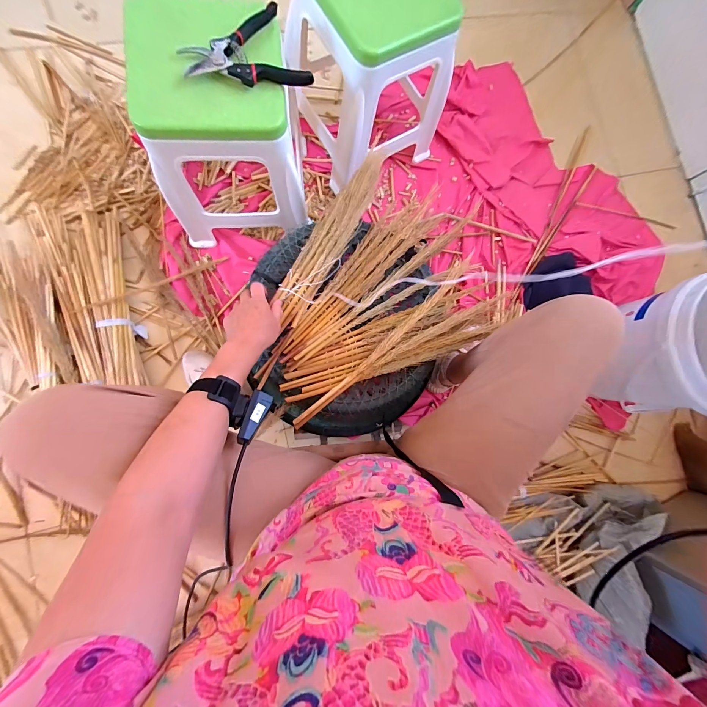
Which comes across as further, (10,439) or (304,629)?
(10,439)

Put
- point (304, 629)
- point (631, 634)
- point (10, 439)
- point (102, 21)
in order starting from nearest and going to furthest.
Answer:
point (304, 629) → point (10, 439) → point (631, 634) → point (102, 21)

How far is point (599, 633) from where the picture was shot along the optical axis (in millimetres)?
196

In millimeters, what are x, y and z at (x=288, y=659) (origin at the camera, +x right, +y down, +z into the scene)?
(-39, 181, 178)

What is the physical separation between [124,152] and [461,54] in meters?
1.28

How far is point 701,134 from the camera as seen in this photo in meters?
0.93

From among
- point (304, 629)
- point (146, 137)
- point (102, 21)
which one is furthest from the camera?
point (102, 21)

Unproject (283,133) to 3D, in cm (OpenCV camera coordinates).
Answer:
(-11.8, -37.0, 50.5)

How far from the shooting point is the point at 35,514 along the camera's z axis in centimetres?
69.7

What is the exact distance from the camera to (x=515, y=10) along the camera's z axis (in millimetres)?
1111

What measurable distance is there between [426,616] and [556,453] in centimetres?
80.2

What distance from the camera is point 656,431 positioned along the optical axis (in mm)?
835

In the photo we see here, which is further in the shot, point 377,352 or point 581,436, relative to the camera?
point 581,436

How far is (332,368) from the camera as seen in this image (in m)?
0.54

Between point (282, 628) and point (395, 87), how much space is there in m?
1.16

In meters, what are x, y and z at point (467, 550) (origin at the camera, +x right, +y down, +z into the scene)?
(0.093, 0.161, 0.245)

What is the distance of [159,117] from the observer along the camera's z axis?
0.47 m

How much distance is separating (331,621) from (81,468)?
0.950 ft

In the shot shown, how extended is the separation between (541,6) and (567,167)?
66.6cm

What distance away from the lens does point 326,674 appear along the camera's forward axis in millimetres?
166

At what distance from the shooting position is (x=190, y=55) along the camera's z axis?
1.558 ft

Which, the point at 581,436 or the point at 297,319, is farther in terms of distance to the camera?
the point at 581,436

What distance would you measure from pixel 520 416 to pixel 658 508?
76.9 centimetres
